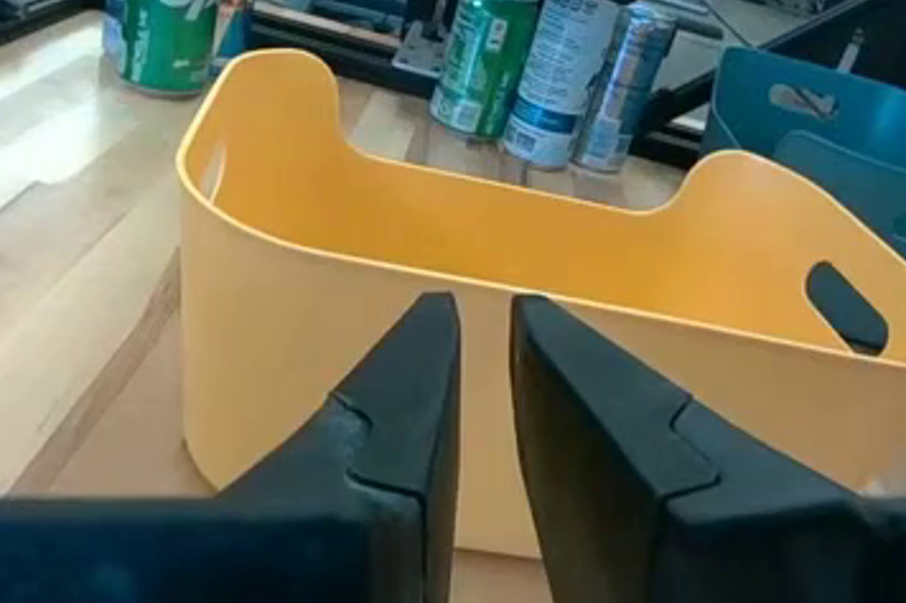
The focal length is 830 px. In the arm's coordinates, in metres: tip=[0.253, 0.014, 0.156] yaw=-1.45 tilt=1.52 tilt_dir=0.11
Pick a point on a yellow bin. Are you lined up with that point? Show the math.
Yellow bin: pixel (334, 230)
Spot straight below the gripper: below the image
Gap right in the image ~ -0.018 m
Gap up in the image ~ 0.281 m
Image right, in the arm's axes = (cos(yaw), sin(yaw)) = (cos(-1.45), sin(-1.45)) = (0.121, -0.993)
Image up, in the arm's axes = (-sin(yaw), cos(yaw)) = (0.993, 0.121)
Move = gap right * image right + gap up * image up = -0.018 * (0.121, -0.993) + 0.281 * (0.993, 0.121) = (0.277, 0.052) m
New position = tip + move = (0.253, 0.014) + (0.277, 0.052) = (0.530, 0.066) m
Length of the move = sqrt(0.277**2 + 0.052**2) = 0.282 m
Lined up (within 0.02 m)? 0.282 >= 0.02, so no
